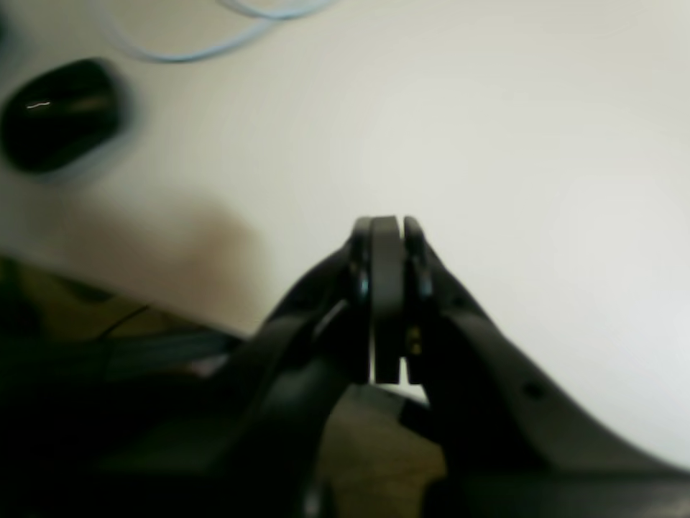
Prompt: teleop here, will the black mouse fit between the pads at 13 centimetres open? Reply YES or NO.
Response: YES.

Prompt: Need depth of the black mouse from the camera. In cm, please.
Response: The camera is 28.4 centimetres from the black mouse.

